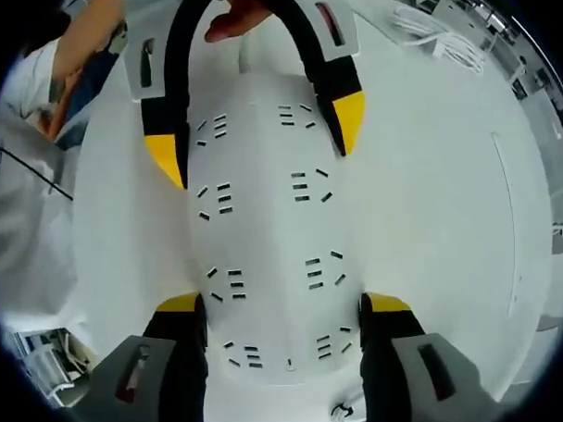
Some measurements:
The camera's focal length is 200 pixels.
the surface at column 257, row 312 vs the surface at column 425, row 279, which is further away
The surface at column 425, row 279.
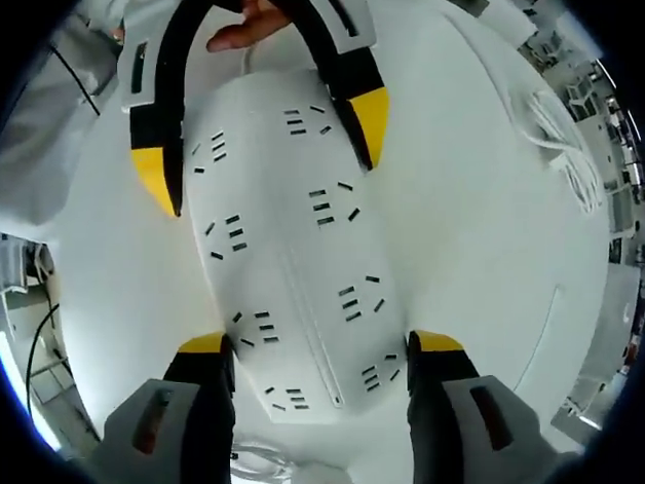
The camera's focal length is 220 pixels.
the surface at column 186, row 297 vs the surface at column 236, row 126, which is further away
The surface at column 186, row 297.
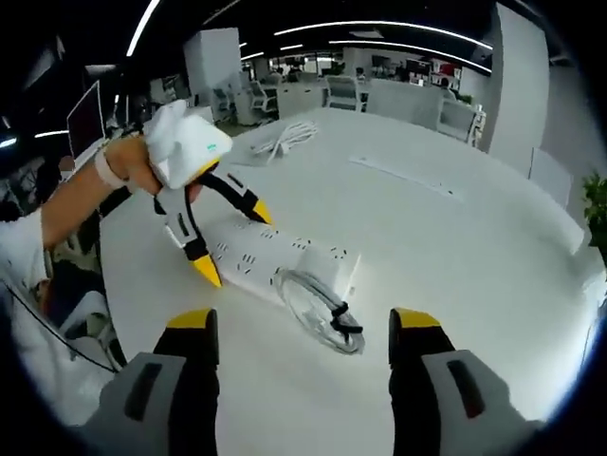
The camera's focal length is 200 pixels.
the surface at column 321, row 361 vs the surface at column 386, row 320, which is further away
The surface at column 386, row 320.
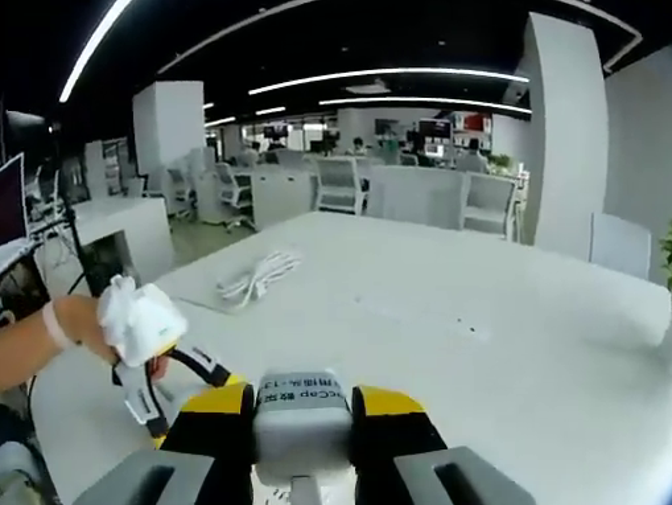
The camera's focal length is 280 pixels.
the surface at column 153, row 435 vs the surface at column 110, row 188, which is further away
The surface at column 110, row 188.
